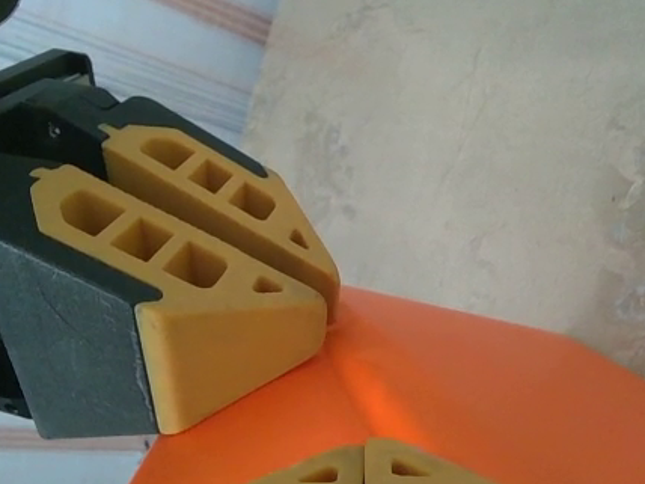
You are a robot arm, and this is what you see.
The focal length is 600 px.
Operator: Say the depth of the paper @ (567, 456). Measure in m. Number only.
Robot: 0.118
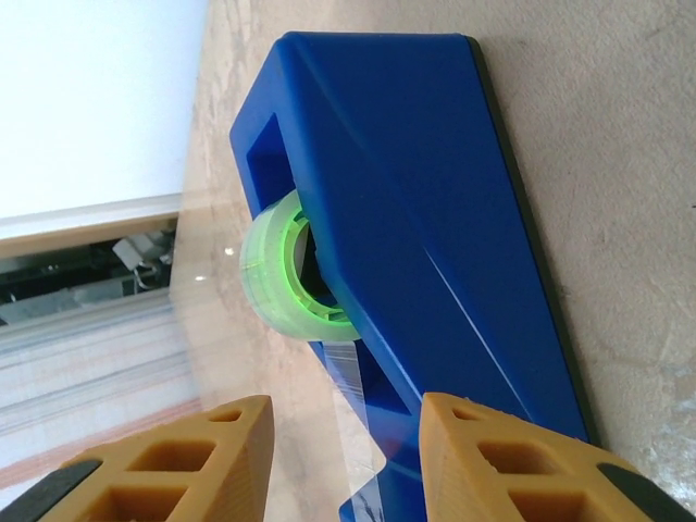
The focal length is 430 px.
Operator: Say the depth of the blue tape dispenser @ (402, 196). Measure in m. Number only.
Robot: 0.107
